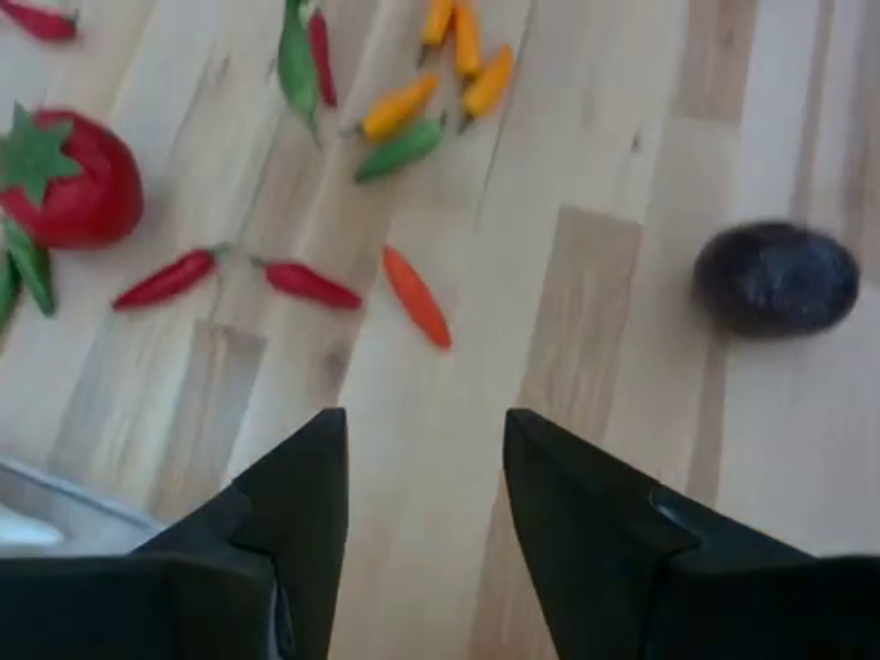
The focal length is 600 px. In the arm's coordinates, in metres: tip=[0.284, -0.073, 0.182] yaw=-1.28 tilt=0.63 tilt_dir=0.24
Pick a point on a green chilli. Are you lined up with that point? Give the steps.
Green chilli: pixel (417, 140)
Going straight down, the gripper lands at: (380, 483)
Gap right in the image ≈ 0.020 m
Gap up in the image ≈ 0.181 m
Image right, in the arm's axes = (cos(yaw), sin(yaw)) = (cos(-1.28), sin(-1.28)) = (0.287, -0.958)
Image up, in the arm's axes = (-sin(yaw), cos(yaw)) = (0.958, 0.287)
Move = gap right × image right + gap up × image up = 0.020 × (0.287, -0.958) + 0.181 × (0.958, 0.287) = (0.179, 0.033) m
Goal = tip + move = (0.284, -0.073) + (0.179, 0.033) = (0.463, -0.040) m
Distance to move = √(0.179² + 0.033²) = 0.182 m
Lined up (within 0.02 m)? 0.182 ≥ 0.02, so no
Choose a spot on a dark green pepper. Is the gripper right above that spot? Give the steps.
Dark green pepper: pixel (30, 255)
Going straight down, the gripper lands at: (380, 483)
Gap right in the image ≈ -0.181 m
Gap up in the image ≈ 0.113 m
Image right, in the arm's axes = (cos(yaw), sin(yaw)) = (cos(-1.28), sin(-1.28)) = (0.287, -0.958)
Image up, in the arm's axes = (-sin(yaw), cos(yaw)) = (0.958, 0.287)
Move = gap right × image right + gap up × image up = -0.181 × (0.287, -0.958) + 0.113 × (0.958, 0.287) = (0.056, 0.206) m
Goal = tip + move = (0.284, -0.073) + (0.056, 0.206) = (0.340, 0.133) m
Distance to move = √(0.056² + 0.206²) = 0.213 m
Lined up (within 0.02 m)? 0.213 ≥ 0.02, so no
